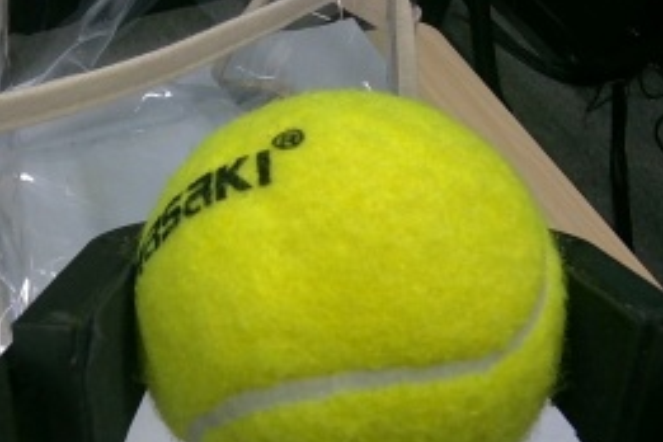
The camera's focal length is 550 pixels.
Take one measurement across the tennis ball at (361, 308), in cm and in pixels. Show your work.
Actual size ≈ 5.8 cm
Edges: (138, 308), (562, 308)
Apparent size = 562 - 138 = 424 px
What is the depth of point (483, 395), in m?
0.06
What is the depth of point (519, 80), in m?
1.51
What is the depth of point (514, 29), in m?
1.60
